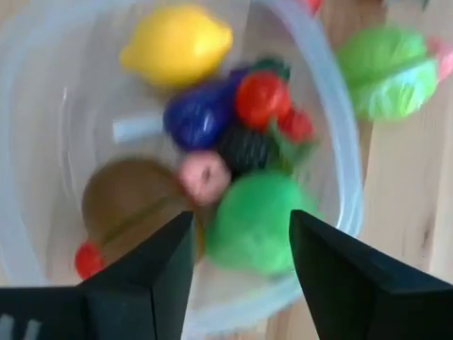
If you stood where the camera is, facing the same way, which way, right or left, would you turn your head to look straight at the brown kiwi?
Left
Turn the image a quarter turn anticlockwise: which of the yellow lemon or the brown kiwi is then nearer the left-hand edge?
The yellow lemon
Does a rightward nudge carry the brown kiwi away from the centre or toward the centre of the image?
Toward the centre
